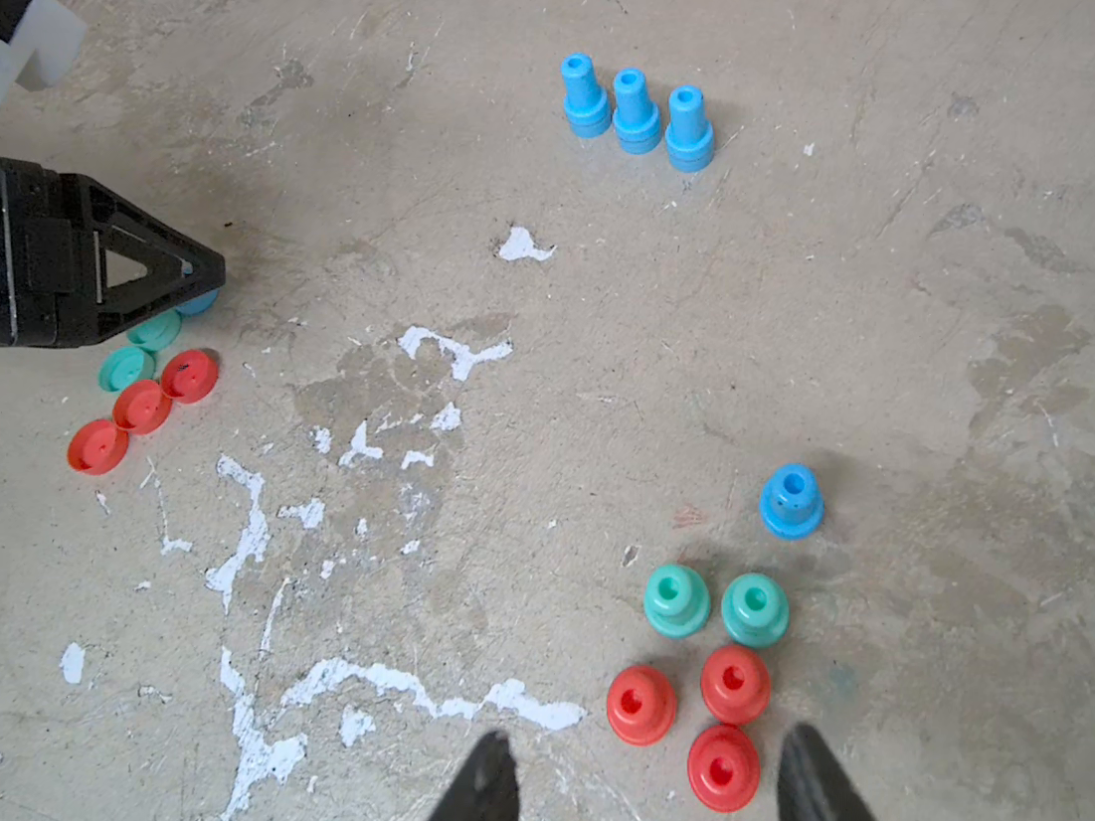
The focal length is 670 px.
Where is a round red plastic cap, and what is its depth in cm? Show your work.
Location: (641, 702)
Edge pixels: (641, 665), (641, 745)
Span in pixels = 745 - 665 = 80 px
Actual span: about 2.8 cm
Distance = focal length * actual span / span in pixels = 670 * 2.8 / 80 = 23.4 cm
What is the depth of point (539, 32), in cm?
43.6
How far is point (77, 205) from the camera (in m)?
0.274
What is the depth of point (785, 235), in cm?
34.6
